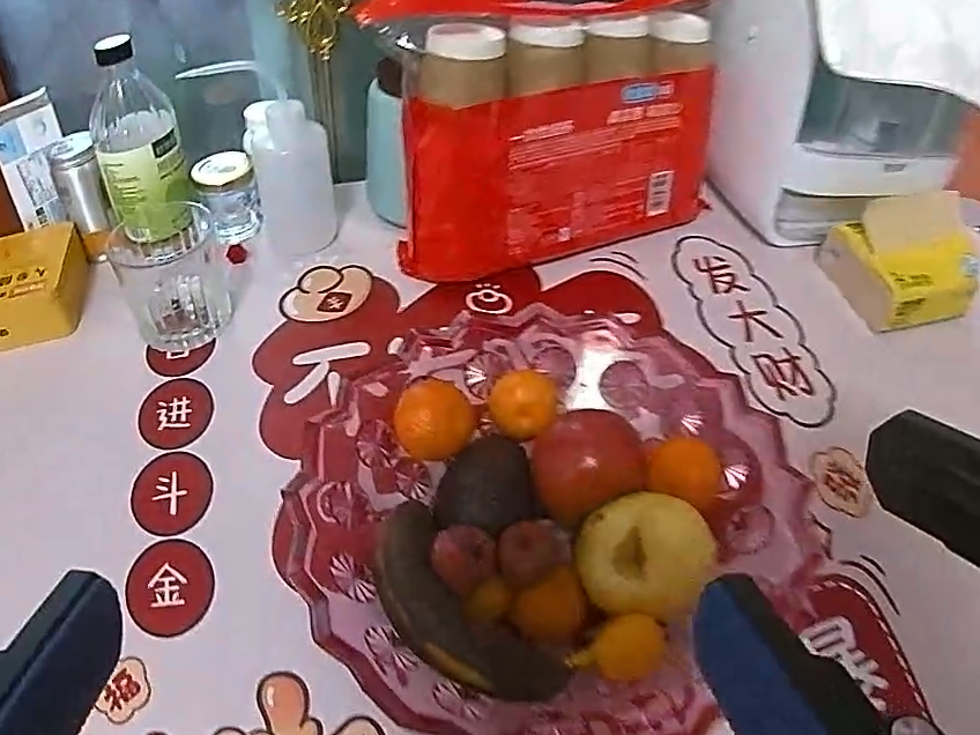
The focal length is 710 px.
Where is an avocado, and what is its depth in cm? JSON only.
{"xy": [485, 484], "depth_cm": 36.8}
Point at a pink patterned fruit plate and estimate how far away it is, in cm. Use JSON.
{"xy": [757, 522], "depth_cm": 34.6}
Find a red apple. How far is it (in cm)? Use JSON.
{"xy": [586, 461], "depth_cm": 36.5}
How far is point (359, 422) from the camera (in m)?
0.394
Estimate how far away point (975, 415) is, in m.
0.440
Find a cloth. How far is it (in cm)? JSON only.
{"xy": [900, 7], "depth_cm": 39.7}
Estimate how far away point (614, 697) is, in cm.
29.6
